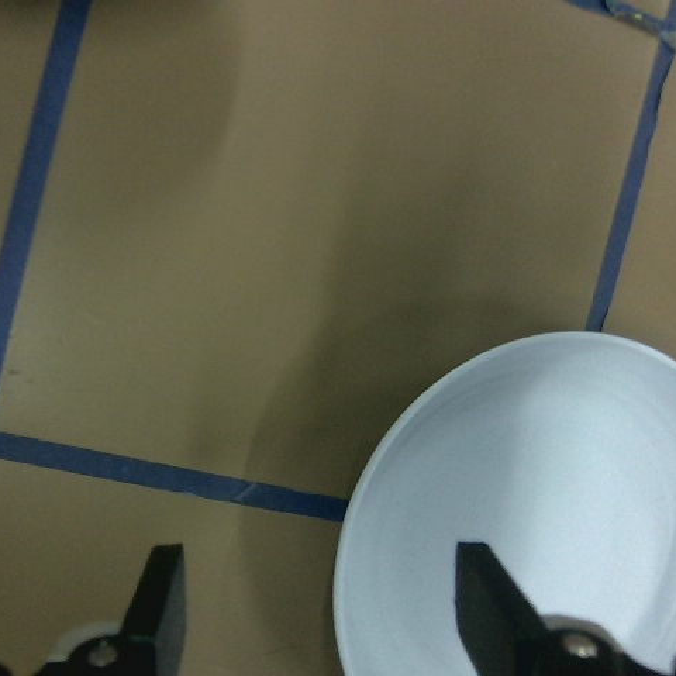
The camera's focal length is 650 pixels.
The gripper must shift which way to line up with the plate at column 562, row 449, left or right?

right

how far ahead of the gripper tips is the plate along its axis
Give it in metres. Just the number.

0.131

